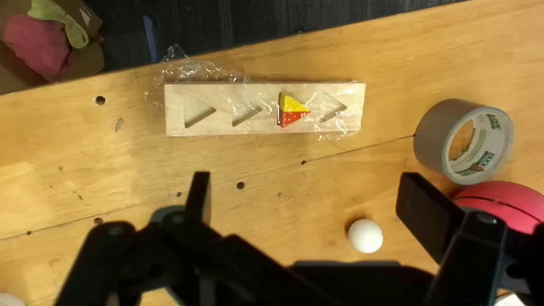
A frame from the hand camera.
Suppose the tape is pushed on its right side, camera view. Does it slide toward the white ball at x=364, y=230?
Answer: yes
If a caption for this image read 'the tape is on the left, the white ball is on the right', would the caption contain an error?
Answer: yes
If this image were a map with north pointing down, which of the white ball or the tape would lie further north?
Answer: the white ball
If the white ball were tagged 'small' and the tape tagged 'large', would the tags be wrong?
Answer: no
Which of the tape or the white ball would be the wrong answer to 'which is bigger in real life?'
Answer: the white ball
